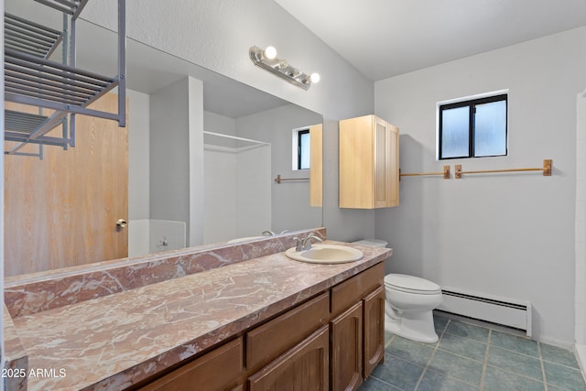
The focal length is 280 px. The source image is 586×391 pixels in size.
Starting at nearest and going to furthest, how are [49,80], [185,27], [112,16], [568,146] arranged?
[49,80] < [112,16] < [185,27] < [568,146]

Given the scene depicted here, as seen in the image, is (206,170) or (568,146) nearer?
(206,170)

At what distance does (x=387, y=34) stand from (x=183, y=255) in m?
2.22

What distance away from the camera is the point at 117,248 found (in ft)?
3.79

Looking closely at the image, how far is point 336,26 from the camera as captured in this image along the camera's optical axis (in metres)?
2.14

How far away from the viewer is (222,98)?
5.07ft

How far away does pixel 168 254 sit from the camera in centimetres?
129

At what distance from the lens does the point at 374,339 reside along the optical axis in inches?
69.1

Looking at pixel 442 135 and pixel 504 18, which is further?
pixel 442 135

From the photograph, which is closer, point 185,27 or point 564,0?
point 185,27

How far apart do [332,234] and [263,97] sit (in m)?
1.29

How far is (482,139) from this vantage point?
104 inches

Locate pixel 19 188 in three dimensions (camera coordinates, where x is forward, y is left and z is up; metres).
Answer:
(0.90, 0.88, 0.02)

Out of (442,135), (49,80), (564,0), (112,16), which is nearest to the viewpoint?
(49,80)

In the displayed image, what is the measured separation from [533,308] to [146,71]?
3201 mm

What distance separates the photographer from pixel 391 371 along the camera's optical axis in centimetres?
189

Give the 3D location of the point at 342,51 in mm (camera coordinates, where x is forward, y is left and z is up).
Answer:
(2508, -446, 1284)

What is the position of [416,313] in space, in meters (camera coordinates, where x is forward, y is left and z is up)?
(2.33, -1.02, -0.98)

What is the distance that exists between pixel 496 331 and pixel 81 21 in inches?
134

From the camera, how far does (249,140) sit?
66.1 inches

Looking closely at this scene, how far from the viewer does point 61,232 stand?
39.7 inches

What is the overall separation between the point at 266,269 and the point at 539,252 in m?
2.32

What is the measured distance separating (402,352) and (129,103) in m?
2.36
